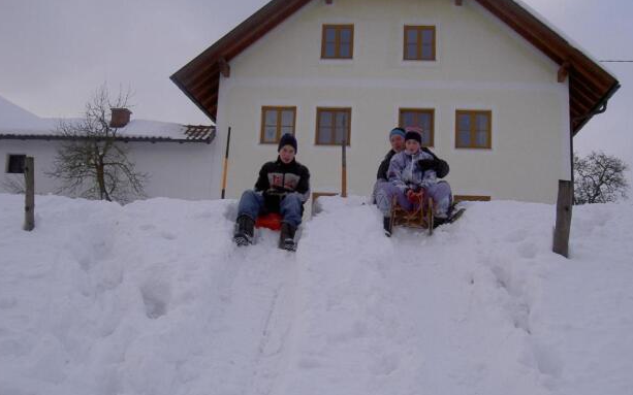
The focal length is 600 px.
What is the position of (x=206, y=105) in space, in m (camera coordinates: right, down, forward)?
(-2.93, -2.44, 15.90)

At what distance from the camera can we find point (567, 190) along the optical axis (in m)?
6.31

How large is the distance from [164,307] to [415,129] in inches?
167

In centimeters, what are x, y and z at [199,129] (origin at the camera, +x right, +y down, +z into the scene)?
(-296, -173, 1521)

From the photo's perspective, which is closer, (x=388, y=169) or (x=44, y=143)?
(x=388, y=169)

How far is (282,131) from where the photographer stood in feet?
46.8

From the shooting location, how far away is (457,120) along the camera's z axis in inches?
552

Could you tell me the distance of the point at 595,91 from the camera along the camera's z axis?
14.1m

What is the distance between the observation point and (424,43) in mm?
14460

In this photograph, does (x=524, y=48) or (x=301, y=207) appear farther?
(x=524, y=48)

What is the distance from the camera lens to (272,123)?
14.3 m

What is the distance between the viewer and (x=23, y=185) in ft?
51.4

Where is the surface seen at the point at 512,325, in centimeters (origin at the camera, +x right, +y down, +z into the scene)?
(179, 117, 546)

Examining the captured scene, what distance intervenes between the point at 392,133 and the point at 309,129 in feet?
17.8

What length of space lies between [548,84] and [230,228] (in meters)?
9.62

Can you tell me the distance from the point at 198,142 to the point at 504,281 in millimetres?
9908

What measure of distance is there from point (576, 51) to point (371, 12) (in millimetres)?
4812

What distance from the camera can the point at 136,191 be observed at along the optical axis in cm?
1490

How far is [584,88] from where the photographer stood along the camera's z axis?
14.3 meters

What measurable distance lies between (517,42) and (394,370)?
1131 cm

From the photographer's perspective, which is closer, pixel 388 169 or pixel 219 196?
pixel 388 169
